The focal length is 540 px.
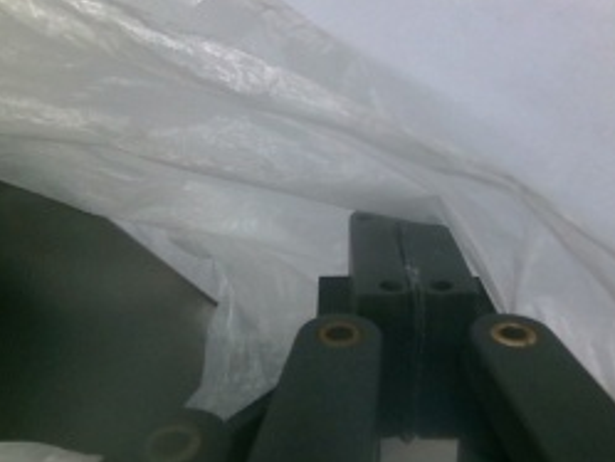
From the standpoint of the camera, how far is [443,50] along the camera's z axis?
19.6cm

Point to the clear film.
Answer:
(228, 151)

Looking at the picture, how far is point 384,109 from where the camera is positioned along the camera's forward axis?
0.185 metres

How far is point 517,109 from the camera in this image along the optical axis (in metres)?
0.178

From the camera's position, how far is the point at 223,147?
0.575 ft

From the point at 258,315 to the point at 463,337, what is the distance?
2.86 inches

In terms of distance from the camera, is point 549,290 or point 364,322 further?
point 549,290

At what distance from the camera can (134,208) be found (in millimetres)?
175

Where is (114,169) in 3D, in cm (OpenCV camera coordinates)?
(-6.3, -2.0, 18.1)

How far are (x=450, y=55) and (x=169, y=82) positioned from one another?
103 millimetres

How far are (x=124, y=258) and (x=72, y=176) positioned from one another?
0.120 feet

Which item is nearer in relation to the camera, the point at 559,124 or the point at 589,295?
the point at 589,295

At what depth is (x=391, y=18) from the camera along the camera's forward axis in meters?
0.209

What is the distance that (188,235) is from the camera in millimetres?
167

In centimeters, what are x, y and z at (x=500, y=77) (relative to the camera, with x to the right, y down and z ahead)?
(6.9, -5.5, 18.6)

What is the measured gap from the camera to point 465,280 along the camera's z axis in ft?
0.270

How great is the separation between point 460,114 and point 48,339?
14.3 cm
